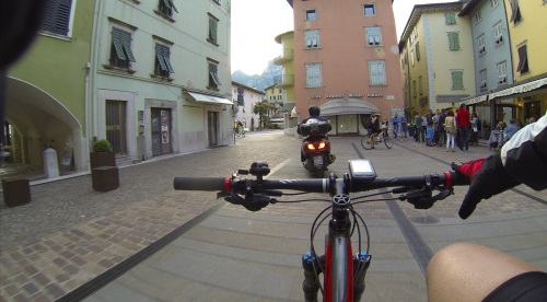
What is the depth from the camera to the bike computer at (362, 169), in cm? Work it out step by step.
Edges: (349, 169), (374, 170)
Actual size across the view ≈ 11.1 cm
Size in pixels = √((374 - 349)² + (170 - 169)²) = 25 px
Focal length ≈ 300 px
Distance from the camera = focal length × actual size / size in pixels = 300 × 11.1 / 25 = 133.2 cm
